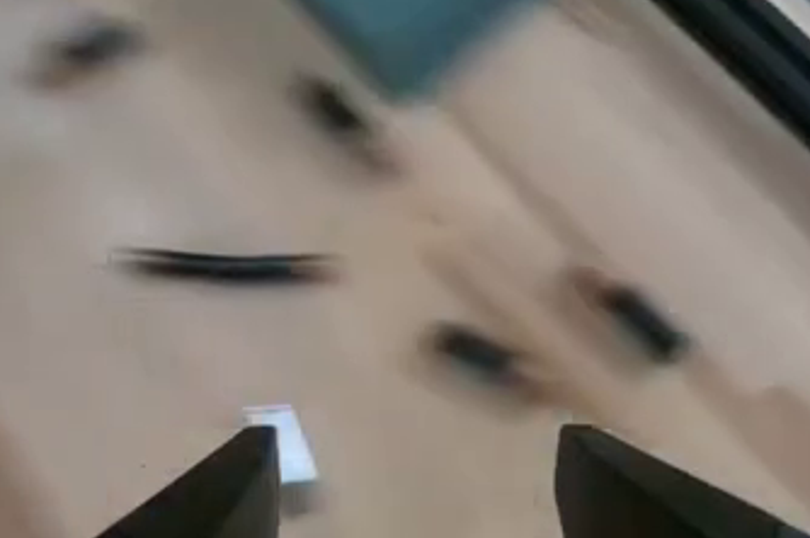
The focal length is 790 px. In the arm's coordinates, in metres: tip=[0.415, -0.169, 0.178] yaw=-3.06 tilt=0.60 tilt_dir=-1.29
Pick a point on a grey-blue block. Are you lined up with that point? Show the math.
Grey-blue block: at (406, 6)
Where the gripper would land if lowered vertically: (450, 487)
Gap right in the picture ~ -0.012 m
Gap up in the picture ~ 0.174 m
Picture right, in the arm's axes = (cos(yaw), sin(yaw)) = (cos(-3.06), sin(-3.06)) = (-0.997, -0.082)
Picture up, in the arm's axes = (-sin(yaw), cos(yaw)) = (0.082, -0.997)
Move = gap right * picture right + gap up * picture up = -0.012 * (-0.997, -0.082) + 0.174 * (0.082, -0.997) = (0.026, -0.172) m
Goal = tip + move = (0.415, -0.169) + (0.026, -0.172) = (0.441, -0.341) m
Length of the move = sqrt(0.026**2 + (-0.172)**2) = 0.174 m
Lined up (within 0.02 m)? 0.174 >= 0.02, so no
